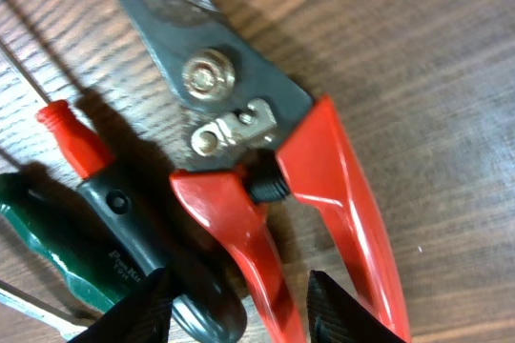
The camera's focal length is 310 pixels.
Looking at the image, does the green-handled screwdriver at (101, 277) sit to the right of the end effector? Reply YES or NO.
NO
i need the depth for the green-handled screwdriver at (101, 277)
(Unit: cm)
About 10.7 cm
